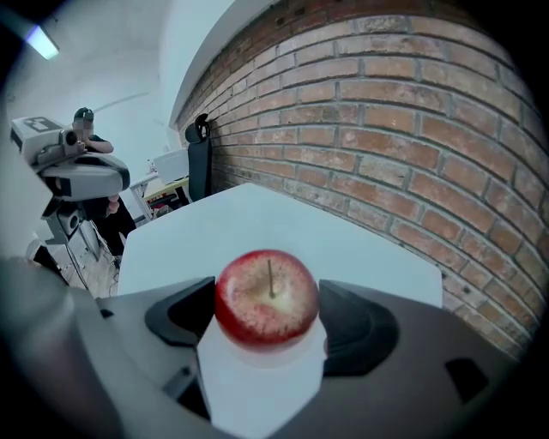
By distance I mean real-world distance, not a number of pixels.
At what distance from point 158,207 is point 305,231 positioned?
112.4 cm

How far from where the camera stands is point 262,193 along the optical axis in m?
0.54

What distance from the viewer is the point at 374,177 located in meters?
0.25

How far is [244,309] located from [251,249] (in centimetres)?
23.7

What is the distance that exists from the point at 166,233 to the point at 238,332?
0.43 metres

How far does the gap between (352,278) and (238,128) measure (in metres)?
0.72

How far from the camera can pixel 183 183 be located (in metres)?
0.95

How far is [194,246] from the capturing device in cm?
30.8

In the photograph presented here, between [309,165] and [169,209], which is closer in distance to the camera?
[309,165]

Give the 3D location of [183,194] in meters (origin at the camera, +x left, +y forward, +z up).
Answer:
(0.889, 1.180, 0.259)

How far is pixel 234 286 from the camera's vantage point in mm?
70

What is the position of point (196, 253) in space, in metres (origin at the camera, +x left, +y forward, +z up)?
(0.181, 0.290, -0.085)

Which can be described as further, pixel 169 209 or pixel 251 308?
pixel 169 209

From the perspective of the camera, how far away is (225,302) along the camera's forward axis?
0.07m

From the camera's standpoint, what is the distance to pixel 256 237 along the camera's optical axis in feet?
1.08

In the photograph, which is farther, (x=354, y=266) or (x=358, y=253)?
(x=358, y=253)

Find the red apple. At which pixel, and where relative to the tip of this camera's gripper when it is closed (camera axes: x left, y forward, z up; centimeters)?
(268, 297), offset (-0.6, -3.8, 0.8)

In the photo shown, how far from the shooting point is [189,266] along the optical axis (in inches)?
10.19
